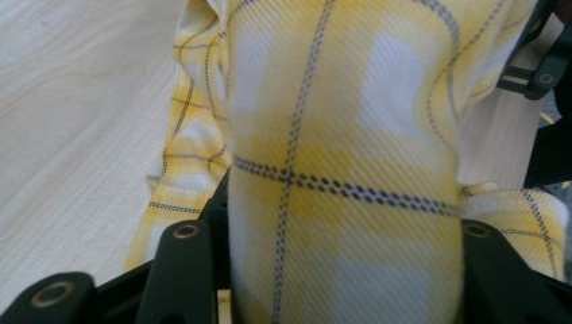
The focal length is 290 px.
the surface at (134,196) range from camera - 13.3 centimetres
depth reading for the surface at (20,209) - 12.0 centimetres
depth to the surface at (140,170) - 13.7 centimetres
